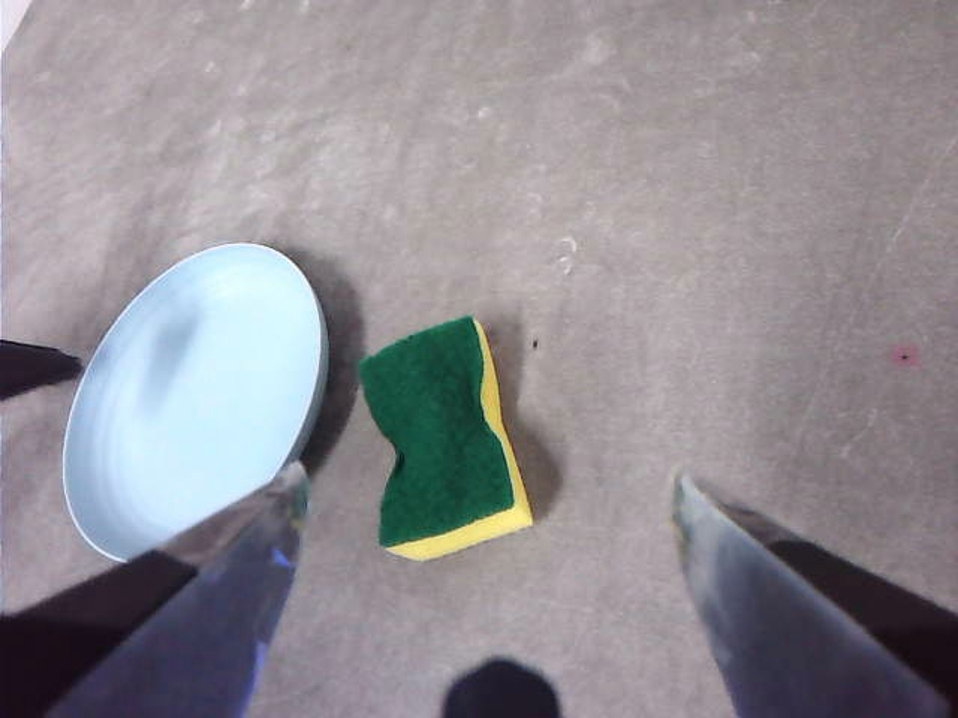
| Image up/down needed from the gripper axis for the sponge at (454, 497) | Down. |
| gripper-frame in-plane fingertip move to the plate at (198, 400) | Left 18.6 cm / down 11.0 cm. |
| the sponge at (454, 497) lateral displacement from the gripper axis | Left 1.5 cm. |
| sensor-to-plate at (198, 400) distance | 43.3 cm. |
